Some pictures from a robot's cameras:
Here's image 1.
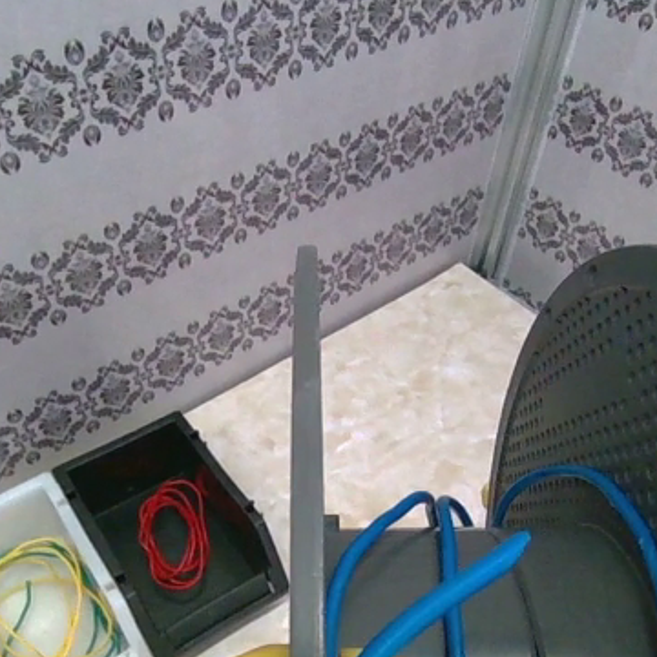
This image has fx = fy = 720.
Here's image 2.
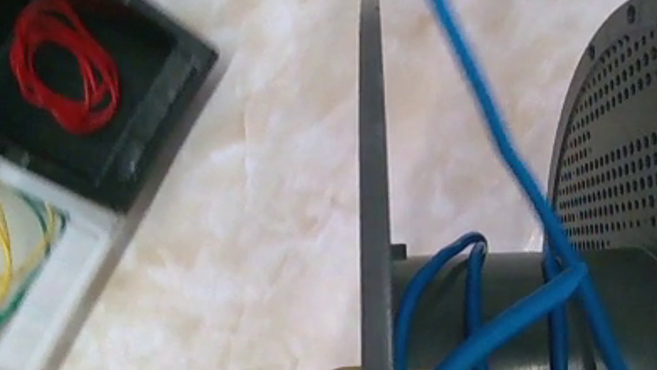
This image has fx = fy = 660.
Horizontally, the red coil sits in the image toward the left.
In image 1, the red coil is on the left.
